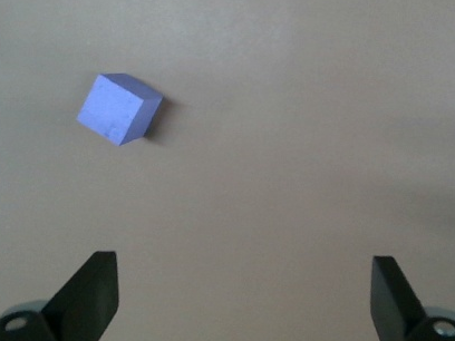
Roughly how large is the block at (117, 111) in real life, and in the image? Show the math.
Real size ≈ 8.0 cm
Edge pixels: (104, 137), (134, 78)
Size in pixels = sqrt((134 - 104)^2 + (137 - 78)^2) = 66 px
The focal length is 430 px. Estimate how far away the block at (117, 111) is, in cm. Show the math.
Distance = focal length * real size / size in pixels = 430 * 8.0 / 66 = 52.1 cm
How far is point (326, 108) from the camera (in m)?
0.503
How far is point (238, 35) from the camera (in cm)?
51.0
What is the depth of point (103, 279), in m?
0.138
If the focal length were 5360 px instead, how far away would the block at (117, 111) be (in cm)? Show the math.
Distance = focal length * real size / size in pixels = 5360 * 8.0 / 66 = 649.7 cm
